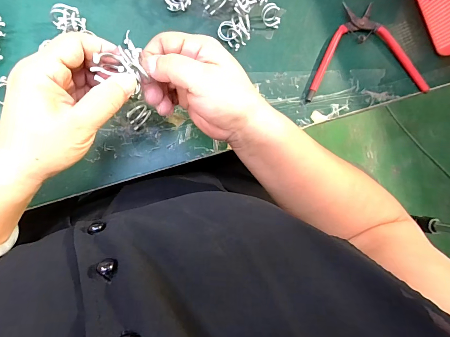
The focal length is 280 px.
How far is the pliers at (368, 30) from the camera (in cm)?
34.4
